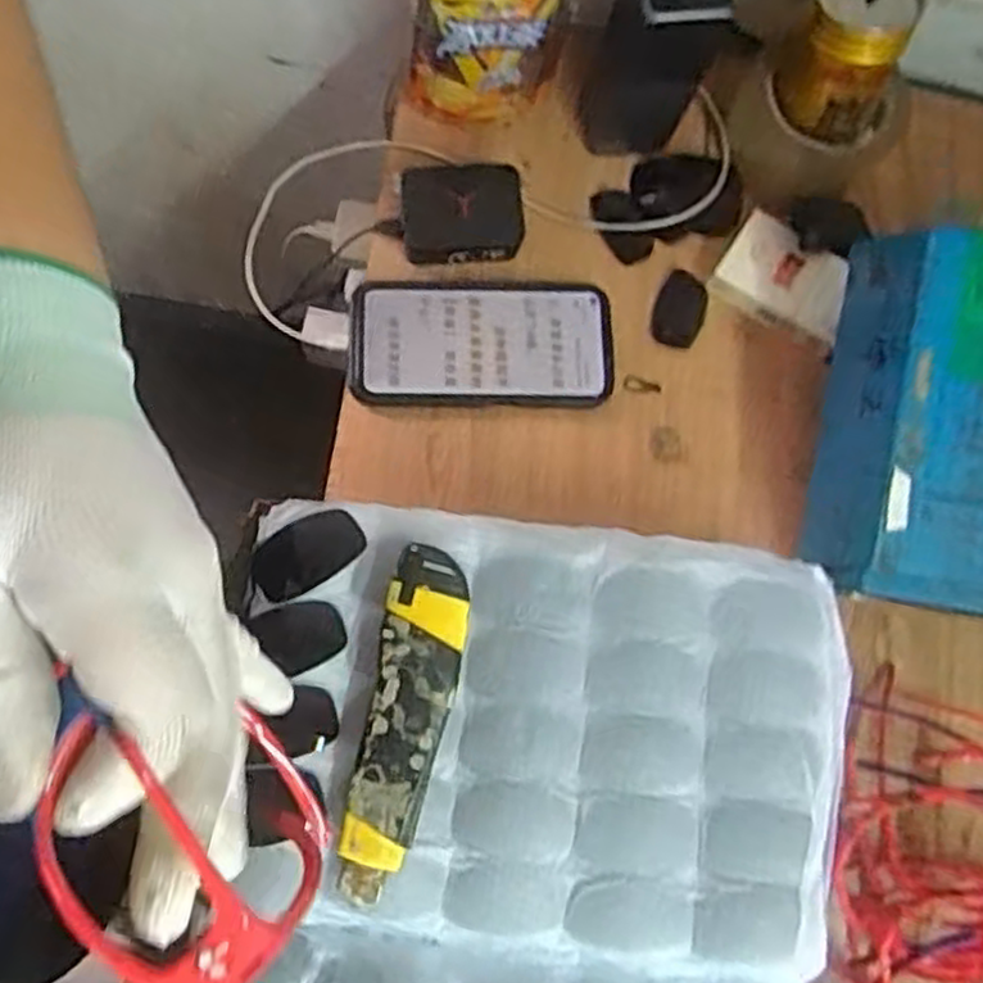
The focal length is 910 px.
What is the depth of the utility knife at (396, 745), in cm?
41.4
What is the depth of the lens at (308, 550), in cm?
44.7
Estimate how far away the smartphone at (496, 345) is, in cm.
57.4
